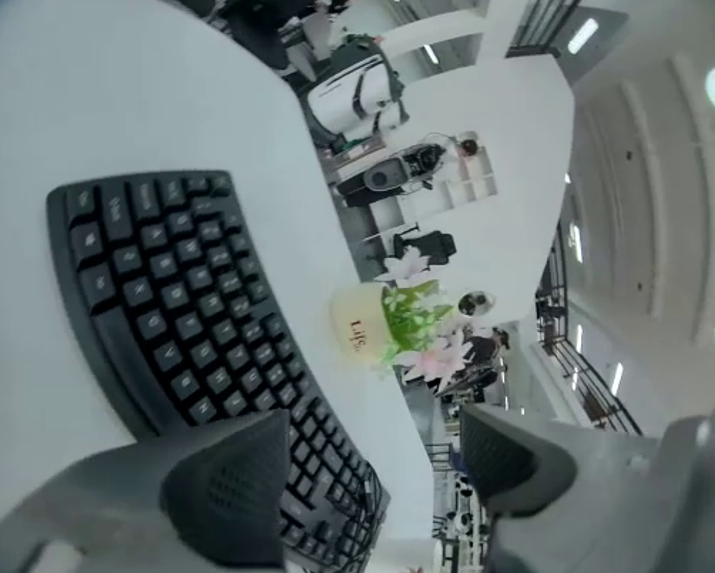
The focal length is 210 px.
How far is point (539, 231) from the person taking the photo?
2249mm

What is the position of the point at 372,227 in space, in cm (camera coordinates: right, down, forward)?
(20.2, -81.8, 291.6)

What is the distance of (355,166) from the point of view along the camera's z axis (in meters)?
2.343

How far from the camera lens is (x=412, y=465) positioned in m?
0.415

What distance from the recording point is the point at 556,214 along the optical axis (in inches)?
82.69

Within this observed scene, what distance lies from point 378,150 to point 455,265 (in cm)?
175.2

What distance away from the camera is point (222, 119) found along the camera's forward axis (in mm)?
190

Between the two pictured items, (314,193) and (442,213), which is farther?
(442,213)

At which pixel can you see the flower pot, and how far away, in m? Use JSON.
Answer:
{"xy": [385, 319], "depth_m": 0.277}

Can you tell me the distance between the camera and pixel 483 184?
2.284m

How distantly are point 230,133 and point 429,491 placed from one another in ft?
2.970

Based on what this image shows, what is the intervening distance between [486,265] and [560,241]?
7.349 feet

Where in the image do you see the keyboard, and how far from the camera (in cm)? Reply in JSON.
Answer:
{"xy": [180, 301], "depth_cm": 11.8}

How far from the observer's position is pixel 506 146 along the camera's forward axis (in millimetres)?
2047

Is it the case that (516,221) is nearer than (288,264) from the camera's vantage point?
No

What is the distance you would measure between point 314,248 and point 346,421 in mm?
248

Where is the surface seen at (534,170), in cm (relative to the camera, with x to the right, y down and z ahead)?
(217.2, -148.8, 202.5)

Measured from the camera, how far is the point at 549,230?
2196mm

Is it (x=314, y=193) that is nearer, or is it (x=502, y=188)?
(x=314, y=193)
